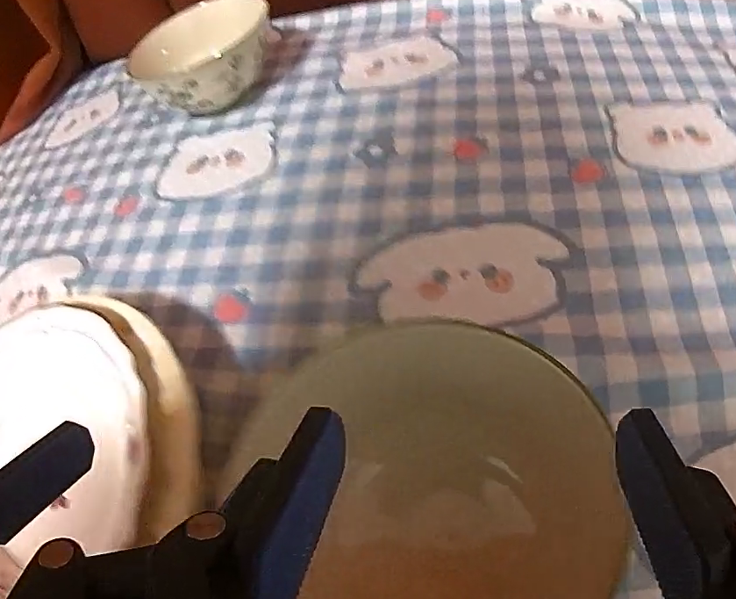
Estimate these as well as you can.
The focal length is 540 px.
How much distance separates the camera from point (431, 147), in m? 0.354
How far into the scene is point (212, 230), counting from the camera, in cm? 35.5
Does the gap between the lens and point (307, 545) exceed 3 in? Yes.
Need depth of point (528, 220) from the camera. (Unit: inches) 12.0
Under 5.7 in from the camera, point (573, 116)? No.
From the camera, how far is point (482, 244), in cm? 30.2
